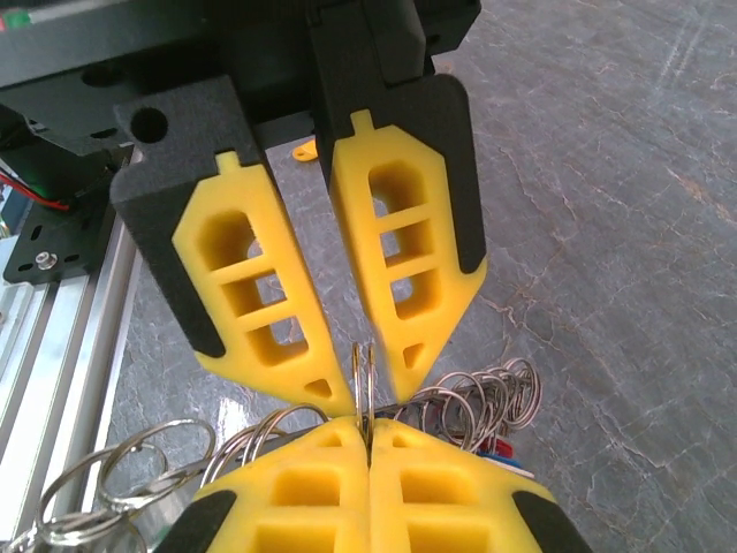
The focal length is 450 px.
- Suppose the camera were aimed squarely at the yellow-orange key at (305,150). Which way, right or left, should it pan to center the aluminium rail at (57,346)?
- left
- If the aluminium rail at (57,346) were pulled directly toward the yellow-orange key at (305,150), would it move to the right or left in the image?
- right
